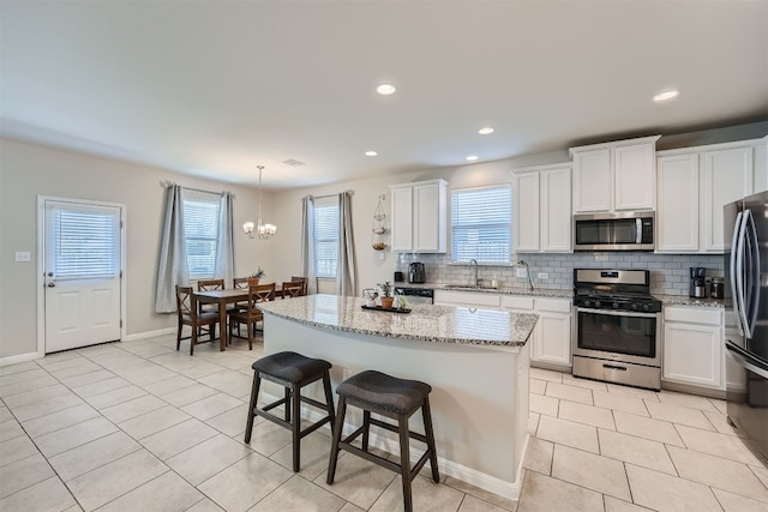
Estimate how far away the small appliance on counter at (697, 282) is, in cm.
354.9
